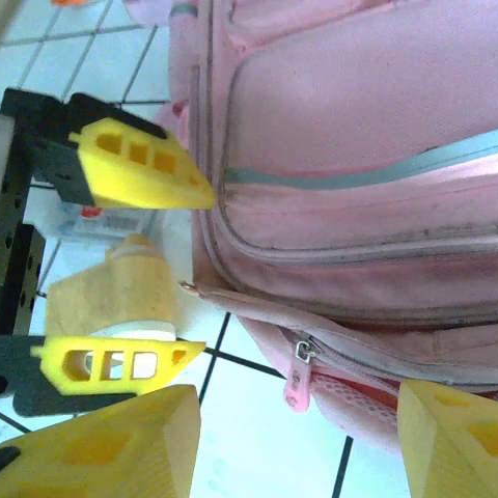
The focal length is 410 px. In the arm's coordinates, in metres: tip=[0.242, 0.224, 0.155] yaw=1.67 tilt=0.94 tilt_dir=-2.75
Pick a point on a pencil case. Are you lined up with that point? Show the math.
Pencil case: pixel (81, 220)
Going straight down, the gripper lands at: (378, 418)
Error right in the image ≈ -0.244 m
Error up in the image ≈ 0.165 m
Image right, in the arm's axes = (cos(yaw), sin(yaw)) = (cos(1.67), sin(1.67)) = (-0.099, 0.995)
Image up, in the arm's axes = (-sin(yaw), cos(yaw)) = (-0.995, -0.099)
Move = error right × image right + error up × image up = -0.244 × (-0.099, 0.995) + 0.165 × (-0.995, -0.099) = (-0.140, -0.259) m
Target = tip + move = (0.242, 0.224) + (-0.140, -0.259) = (0.102, -0.035) m
Distance to move = √((-0.140)² + (-0.259)²) = 0.294 m
Lined up (within 0.02 m)? 0.294 ≥ 0.02, so no
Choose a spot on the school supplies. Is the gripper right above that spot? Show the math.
School supplies: pixel (122, 292)
Going straight down, the gripper lands at: (378, 418)
Error right in the image ≈ -0.156 m
Error up in the image ≈ 0.079 m
Image right, in the arm's axes = (cos(yaw), sin(yaw)) = (cos(1.67), sin(1.67)) = (-0.099, 0.995)
Image up, in the arm's axes = (-sin(yaw), cos(yaw)) = (-0.995, -0.099)
Move = error right × image right + error up × image up = -0.156 × (-0.099, 0.995) + 0.079 × (-0.995, -0.099) = (-0.063, -0.163) m
Target = tip + move = (0.242, 0.224) + (-0.063, -0.163) = (0.179, 0.061) m
Distance to move = √((-0.063)² + (-0.163)²) = 0.175 m
Lined up (within 0.02 m)? 0.175 ≥ 0.02, so no
